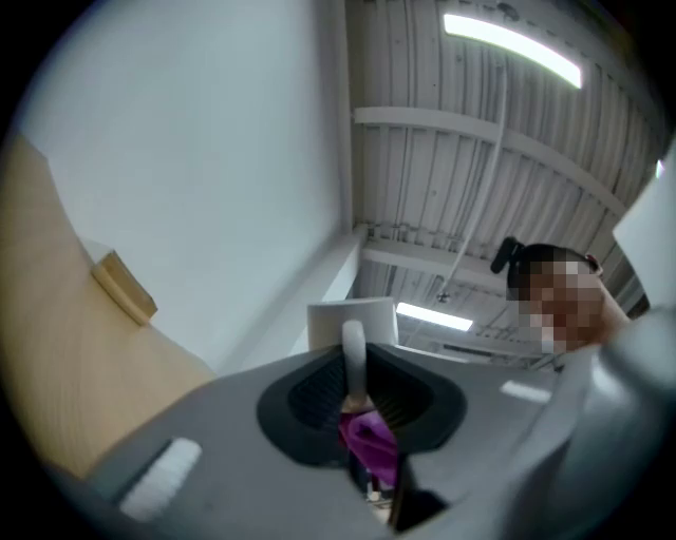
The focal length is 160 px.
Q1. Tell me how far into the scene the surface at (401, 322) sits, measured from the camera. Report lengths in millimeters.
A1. Approximately 3193 mm.

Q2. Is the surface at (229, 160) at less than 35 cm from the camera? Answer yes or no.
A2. No.

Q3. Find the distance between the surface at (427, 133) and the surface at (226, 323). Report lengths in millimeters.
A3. Approximately 2262 mm.

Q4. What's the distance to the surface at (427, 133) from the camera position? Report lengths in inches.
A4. Approximately 47.9 in.

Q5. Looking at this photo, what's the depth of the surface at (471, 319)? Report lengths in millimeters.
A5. Approximately 2502 mm.

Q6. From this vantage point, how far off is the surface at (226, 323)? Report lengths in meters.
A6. Approximately 0.701 m.

